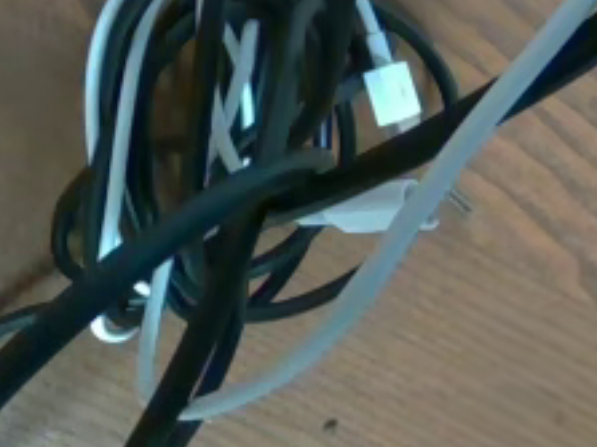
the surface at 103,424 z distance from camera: 23.3 centimetres
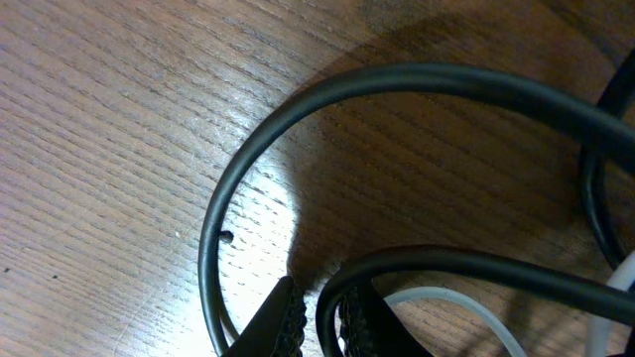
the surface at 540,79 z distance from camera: 6.5 centimetres
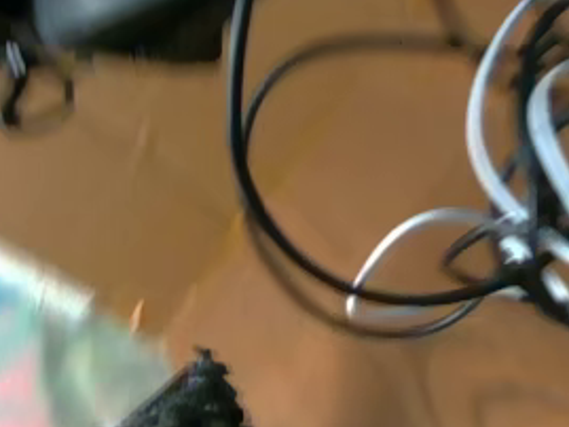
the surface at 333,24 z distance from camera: 97.8 centimetres
